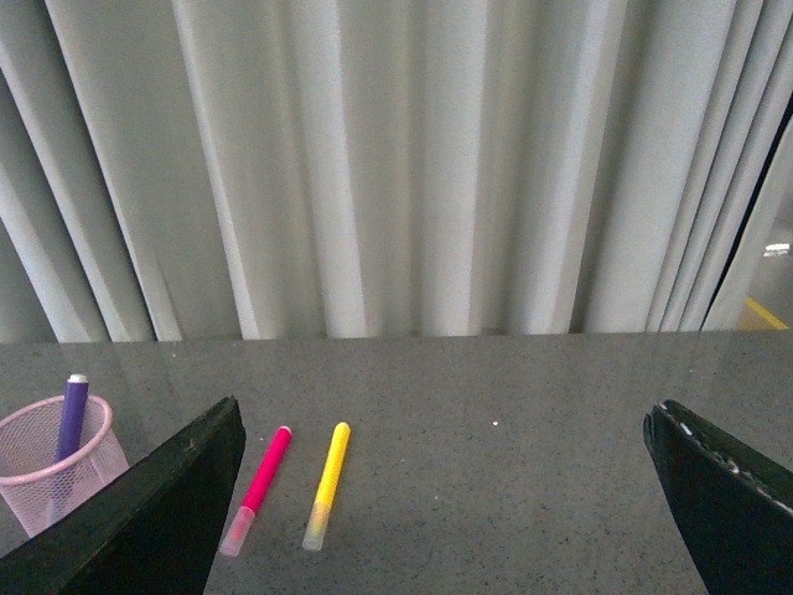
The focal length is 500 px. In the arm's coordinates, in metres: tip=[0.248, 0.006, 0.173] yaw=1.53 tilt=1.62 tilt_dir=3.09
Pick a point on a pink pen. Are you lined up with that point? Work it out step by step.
Pink pen: at (258, 484)
Spot straight below the gripper: below the image
Gap right in the image ≈ -0.138 m
Gap up in the image ≈ 0.235 m
Image right, in the arm's axes = (cos(yaw), sin(yaw)) = (cos(1.53), sin(1.53)) = (0.041, 0.999)
Image up, in the arm's axes = (-sin(yaw), cos(yaw)) = (-0.999, 0.041)
Move = gap right × image right + gap up × image up = -0.138 × (0.041, 0.999) + 0.235 × (-0.999, 0.041) = (-0.240, -0.128) m
New position = tip + move = (0.248, 0.006) + (-0.240, -0.128) = (0.008, -0.122) m
Length of the move = √((-0.240)² + (-0.128)²) = 0.272 m
Lined up (within 0.02 m)? 0.272 ≥ 0.02, so no
